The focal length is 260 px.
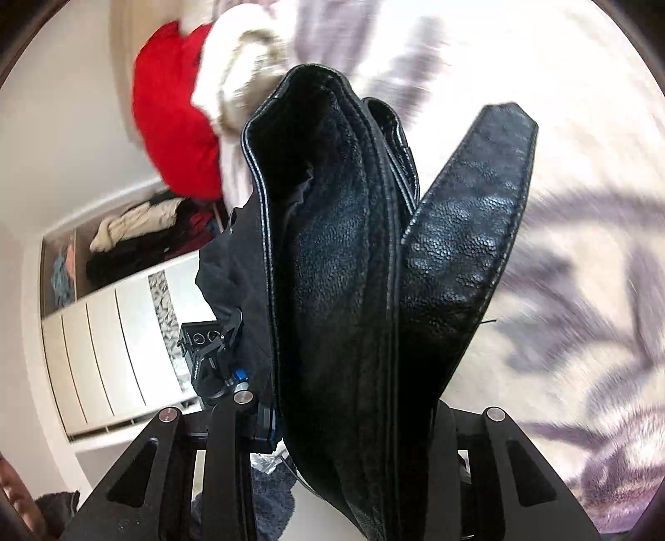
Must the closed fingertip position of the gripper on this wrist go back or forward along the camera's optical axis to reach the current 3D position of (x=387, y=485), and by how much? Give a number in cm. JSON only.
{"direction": "back", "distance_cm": 6.8}

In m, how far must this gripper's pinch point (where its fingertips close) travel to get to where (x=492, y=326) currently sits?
0.137

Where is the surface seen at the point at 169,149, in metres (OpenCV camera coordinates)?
(-0.911, -0.758, 1.116)

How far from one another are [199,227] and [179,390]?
1456mm

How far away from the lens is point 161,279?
1.673 m

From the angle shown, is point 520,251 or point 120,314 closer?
point 520,251

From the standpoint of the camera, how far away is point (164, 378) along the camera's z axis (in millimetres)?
1453

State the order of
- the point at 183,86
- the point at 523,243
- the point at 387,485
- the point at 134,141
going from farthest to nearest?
1. the point at 134,141
2. the point at 183,86
3. the point at 523,243
4. the point at 387,485

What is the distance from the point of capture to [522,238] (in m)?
0.140

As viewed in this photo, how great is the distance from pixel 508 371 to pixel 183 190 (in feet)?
5.733

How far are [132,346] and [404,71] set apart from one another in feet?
6.868

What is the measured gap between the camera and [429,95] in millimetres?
160

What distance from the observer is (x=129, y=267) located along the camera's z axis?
1775 mm

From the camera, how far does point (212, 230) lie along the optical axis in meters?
2.181

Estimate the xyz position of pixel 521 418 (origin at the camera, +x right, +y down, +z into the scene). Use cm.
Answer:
(16.8, 11.9, 15.6)

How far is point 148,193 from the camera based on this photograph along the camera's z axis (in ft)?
6.617

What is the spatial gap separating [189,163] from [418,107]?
1.386 m

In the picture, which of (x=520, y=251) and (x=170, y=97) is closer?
(x=520, y=251)

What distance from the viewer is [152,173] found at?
1.917 meters

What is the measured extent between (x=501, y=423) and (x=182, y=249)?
2462mm

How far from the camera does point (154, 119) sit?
96.6 centimetres

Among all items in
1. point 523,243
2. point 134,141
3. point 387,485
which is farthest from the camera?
point 134,141

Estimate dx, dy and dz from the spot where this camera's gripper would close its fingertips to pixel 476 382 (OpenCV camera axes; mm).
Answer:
(133, 54, 68)

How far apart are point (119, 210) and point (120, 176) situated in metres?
0.388

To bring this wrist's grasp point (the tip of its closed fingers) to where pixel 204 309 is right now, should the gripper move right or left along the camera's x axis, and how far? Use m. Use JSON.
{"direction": "left", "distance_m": 0.901}

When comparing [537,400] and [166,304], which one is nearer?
[537,400]

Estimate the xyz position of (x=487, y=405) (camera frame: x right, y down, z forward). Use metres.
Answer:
(0.146, 0.113, 0.188)
